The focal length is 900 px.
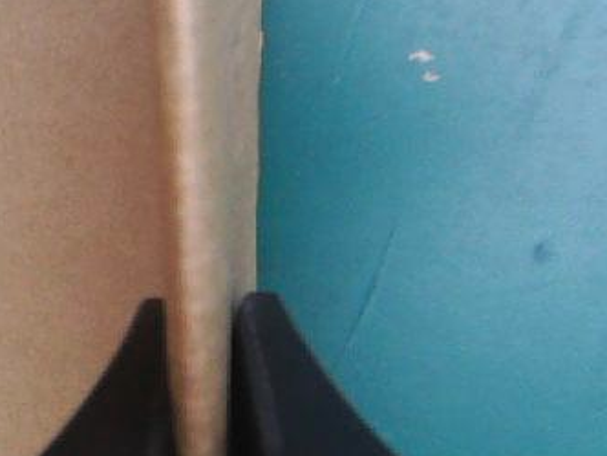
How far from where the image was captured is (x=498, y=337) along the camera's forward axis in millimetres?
213

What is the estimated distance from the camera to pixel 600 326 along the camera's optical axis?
0.696ft

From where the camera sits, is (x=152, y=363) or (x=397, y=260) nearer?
(x=152, y=363)

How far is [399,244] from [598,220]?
4.2 centimetres

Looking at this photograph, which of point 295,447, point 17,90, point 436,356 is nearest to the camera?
point 295,447

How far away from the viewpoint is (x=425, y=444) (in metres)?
0.222

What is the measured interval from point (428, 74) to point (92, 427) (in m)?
0.127

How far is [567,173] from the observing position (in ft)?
0.659

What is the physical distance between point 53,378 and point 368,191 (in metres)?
0.081

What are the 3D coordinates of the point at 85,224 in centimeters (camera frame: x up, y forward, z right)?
(0.0, 18.8, -4.6)

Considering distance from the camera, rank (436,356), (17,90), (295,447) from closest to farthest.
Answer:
1. (295,447)
2. (17,90)
3. (436,356)

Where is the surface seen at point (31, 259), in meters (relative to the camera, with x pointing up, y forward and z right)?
(-0.007, 0.192, -0.058)

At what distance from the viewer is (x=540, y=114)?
0.645ft

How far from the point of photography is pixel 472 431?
0.724 ft

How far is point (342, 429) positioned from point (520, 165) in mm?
122

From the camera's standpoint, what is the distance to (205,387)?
0.096m

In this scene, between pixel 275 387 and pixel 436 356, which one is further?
pixel 436 356

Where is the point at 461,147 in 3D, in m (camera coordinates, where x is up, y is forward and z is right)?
(0.018, 0.199, 0.034)

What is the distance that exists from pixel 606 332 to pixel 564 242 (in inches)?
0.89

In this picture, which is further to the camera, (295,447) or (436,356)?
(436,356)

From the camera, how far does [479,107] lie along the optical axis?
196mm

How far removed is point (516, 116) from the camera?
0.197 meters

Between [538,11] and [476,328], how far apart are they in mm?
71
